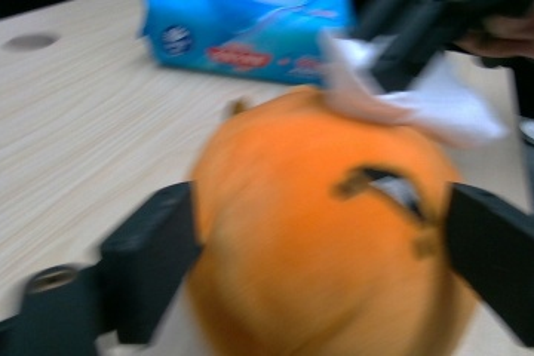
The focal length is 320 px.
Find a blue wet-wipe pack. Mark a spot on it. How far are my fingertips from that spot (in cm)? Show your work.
Where the fingertips would meet: at (318, 199), depth ~ 11.4 cm
Blue wet-wipe pack: at (248, 39), depth ~ 29.8 cm
Ahead = object depth - fingertip depth = 29.8 - 11.4 = 18.4 cm
Right of the fingertips ~ -4.9 cm
Down from the fingertips ~ -13.7 cm
Distance = sqrt(ahead**2 + right**2 + down**2) = sqrt(18.4**2 + (-4.9)**2 + (-13.7)**2) = 23.5 cm
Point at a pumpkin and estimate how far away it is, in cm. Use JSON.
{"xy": [322, 278], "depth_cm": 8.3}
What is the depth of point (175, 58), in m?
0.322
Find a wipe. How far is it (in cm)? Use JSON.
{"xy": [439, 107], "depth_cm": 12.7}
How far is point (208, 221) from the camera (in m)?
0.088
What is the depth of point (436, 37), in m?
0.122
